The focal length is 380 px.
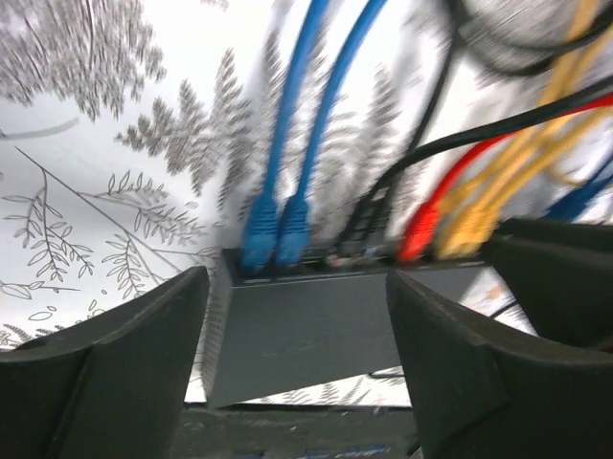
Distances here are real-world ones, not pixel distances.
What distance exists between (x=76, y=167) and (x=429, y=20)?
157 mm

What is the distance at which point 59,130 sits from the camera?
13.1cm

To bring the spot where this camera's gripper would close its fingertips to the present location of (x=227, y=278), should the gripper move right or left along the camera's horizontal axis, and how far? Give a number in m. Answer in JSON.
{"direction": "left", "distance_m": 0.031}

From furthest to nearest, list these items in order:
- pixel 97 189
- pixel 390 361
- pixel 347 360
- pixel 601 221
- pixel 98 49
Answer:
pixel 601 221
pixel 390 361
pixel 347 360
pixel 97 189
pixel 98 49

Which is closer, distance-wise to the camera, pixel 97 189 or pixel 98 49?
pixel 98 49

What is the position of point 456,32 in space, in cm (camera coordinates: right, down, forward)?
(7.2, -9.1, 16.9)

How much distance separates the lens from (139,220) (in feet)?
0.528

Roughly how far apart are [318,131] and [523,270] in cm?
14.4

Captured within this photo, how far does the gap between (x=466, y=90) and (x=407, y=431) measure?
0.386 m

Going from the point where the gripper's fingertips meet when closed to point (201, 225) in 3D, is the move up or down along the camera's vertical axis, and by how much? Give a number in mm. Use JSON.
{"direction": "up", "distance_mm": 22}

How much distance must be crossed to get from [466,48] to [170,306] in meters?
0.173

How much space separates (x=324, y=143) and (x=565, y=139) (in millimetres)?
138

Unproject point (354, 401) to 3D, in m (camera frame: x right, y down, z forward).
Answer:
(0.050, 0.151, 0.335)

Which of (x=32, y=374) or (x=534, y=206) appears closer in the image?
(x=32, y=374)

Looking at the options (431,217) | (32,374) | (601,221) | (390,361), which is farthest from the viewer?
(601,221)

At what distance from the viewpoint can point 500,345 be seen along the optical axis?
7.4 centimetres

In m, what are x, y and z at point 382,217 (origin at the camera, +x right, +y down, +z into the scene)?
(0.041, -0.008, 0.185)

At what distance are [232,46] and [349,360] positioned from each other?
191 mm

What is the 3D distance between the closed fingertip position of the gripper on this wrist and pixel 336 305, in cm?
5.8

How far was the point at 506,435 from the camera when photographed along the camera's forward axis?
0.066 meters

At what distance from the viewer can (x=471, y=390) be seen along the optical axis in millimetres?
76

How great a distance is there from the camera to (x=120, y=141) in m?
0.140

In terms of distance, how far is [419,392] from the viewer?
110mm

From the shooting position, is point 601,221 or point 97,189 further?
point 601,221

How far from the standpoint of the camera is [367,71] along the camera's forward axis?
0.163 m

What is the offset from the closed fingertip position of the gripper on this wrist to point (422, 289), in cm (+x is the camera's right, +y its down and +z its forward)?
(4.1, 0.0, -3.0)

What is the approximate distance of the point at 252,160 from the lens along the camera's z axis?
16.6cm
